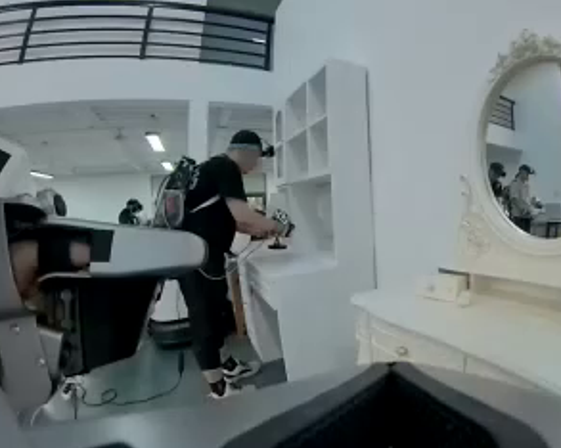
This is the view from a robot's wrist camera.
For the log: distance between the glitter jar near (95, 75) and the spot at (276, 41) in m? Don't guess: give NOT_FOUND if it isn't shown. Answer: NOT_FOUND
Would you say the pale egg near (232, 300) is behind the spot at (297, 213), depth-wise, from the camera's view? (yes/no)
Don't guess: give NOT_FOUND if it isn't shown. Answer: NOT_FOUND
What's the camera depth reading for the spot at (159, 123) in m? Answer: 4.41 m.
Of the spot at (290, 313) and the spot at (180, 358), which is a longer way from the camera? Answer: The spot at (180, 358).
